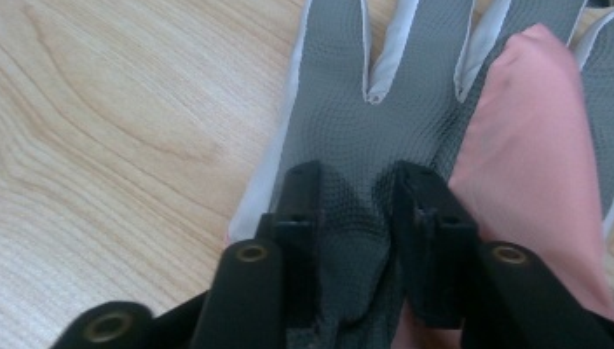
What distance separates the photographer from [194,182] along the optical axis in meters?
0.127

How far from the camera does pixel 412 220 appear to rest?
0.269 ft

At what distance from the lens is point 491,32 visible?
107mm

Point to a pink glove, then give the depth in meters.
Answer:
[529, 143], 0.095 meters

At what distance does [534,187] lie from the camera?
0.092 meters

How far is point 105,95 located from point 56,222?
4.7cm

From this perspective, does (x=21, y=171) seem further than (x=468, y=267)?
Yes

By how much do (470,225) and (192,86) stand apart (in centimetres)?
10.8

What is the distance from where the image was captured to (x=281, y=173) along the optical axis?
3.84 inches

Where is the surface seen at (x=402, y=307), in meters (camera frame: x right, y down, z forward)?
(0.024, 0.033, 0.092)

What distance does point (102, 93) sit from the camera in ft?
0.450

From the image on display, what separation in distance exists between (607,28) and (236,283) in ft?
0.374

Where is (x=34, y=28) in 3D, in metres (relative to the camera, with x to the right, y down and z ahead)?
(-0.102, -0.055, 0.145)

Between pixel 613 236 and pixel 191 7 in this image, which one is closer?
pixel 613 236

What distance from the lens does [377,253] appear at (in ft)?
0.313

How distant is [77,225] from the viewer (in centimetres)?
12.2

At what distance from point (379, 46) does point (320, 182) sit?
8.0cm

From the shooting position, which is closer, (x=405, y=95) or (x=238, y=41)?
(x=405, y=95)
